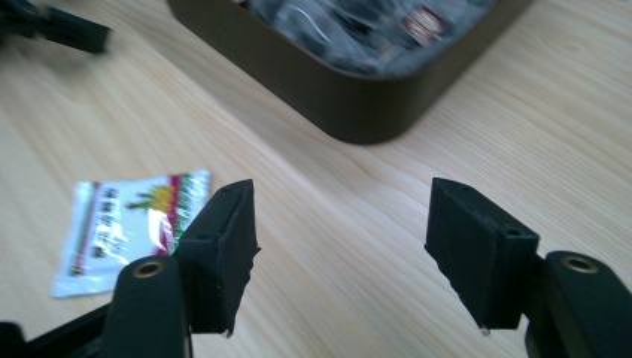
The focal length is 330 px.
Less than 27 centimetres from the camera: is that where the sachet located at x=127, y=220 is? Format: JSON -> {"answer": true}
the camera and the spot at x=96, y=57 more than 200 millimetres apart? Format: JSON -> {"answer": true}
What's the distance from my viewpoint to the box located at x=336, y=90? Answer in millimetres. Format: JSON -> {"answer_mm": 173}
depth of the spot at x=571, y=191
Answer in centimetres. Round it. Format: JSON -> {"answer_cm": 20}
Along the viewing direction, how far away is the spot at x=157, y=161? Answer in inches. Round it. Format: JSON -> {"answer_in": 8}
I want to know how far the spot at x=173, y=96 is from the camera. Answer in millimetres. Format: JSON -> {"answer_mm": 238}
